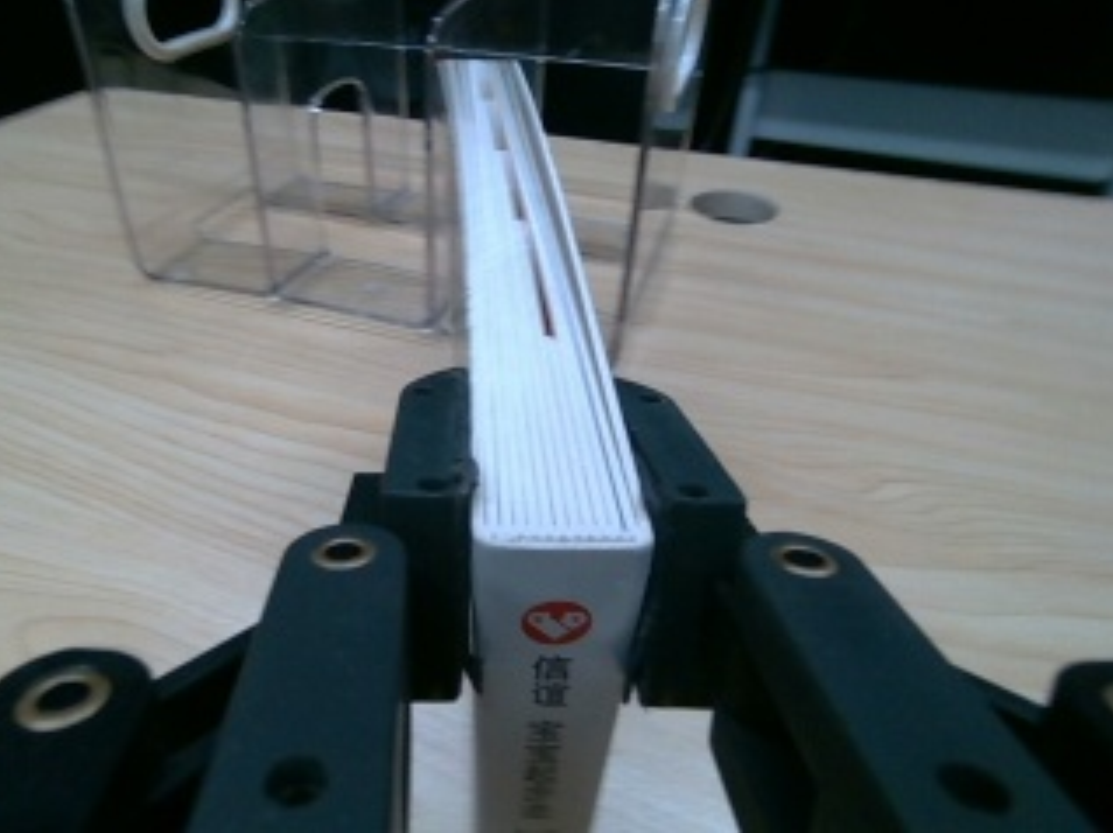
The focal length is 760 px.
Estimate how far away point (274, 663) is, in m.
0.057
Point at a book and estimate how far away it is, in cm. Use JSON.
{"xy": [551, 519], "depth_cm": 7.6}
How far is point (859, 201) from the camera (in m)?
0.445
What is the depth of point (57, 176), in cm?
49.4
